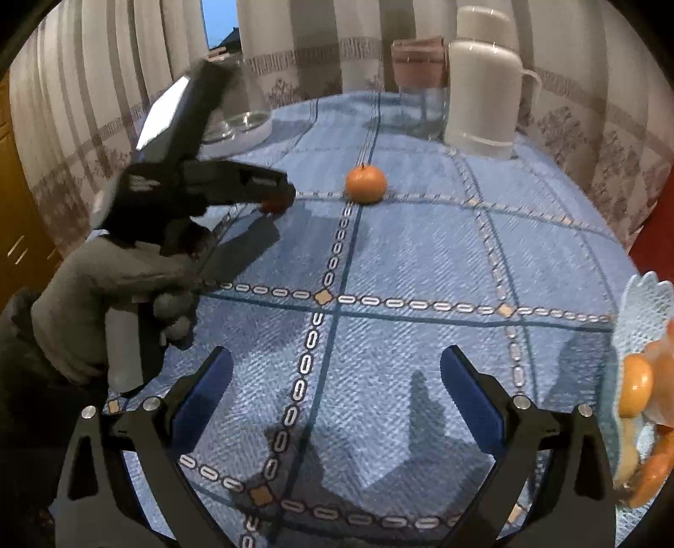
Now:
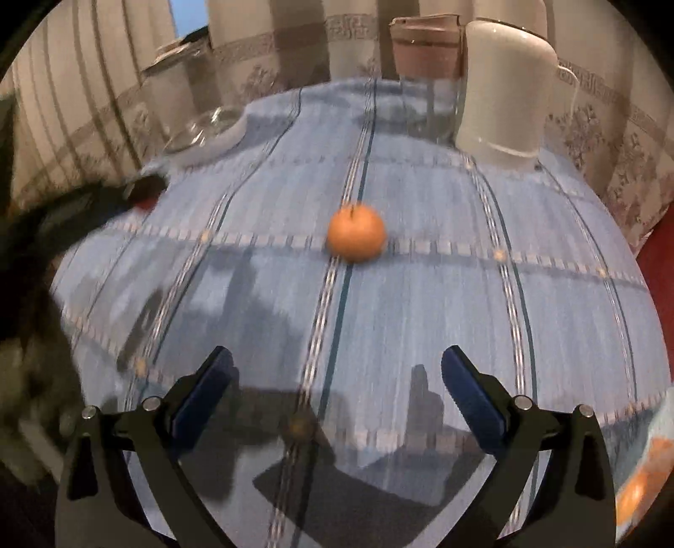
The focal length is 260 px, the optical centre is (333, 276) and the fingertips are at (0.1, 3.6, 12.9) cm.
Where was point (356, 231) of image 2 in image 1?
[366, 178]
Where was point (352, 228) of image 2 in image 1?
[363, 177]
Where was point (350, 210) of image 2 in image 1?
[361, 167]
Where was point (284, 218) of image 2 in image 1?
[310, 184]
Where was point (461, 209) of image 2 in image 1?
[444, 176]
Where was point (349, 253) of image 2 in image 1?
[361, 197]
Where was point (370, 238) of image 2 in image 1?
[376, 184]
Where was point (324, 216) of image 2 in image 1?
[340, 181]
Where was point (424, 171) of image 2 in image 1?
[417, 156]
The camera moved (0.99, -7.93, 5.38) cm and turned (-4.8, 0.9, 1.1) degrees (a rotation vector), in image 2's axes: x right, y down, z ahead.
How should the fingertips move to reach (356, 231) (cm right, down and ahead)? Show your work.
In image 1: (366, 178)
Lens distortion: too large to triangulate
Estimated depth ≈ 16.1 cm
Right of the camera = (x − centre x) × depth / focal length = (356 − 333) × 16.1 / 260 = 1.4 cm
Down from the camera = (y − centre y) × depth / focal length = (231 − 276) × 16.1 / 260 = -2.8 cm
Offset = (right, down, depth) − fingertips = (1.4, -2.8, 16.1) − (0.1, 3.6, 12.9) = (1.3, -6.4, 3.2) cm
Between the fingers? no
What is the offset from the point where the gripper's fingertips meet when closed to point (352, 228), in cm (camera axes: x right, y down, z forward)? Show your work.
In image 1: (363, 177)
Lens distortion: too large to triangulate
Estimated depth ≈ 16.1 cm
Right of the camera = (x − centre x) × depth / focal length = (352 − 333) × 16.1 / 260 = 1.2 cm
Down from the camera = (y − centre y) × depth / focal length = (228 − 276) × 16.1 / 260 = -3.0 cm
Offset = (right, down, depth) − fingertips = (1.2, -3.0, 16.1) − (0.1, 3.6, 12.9) = (1.1, -6.6, 3.2) cm
Between the fingers? no
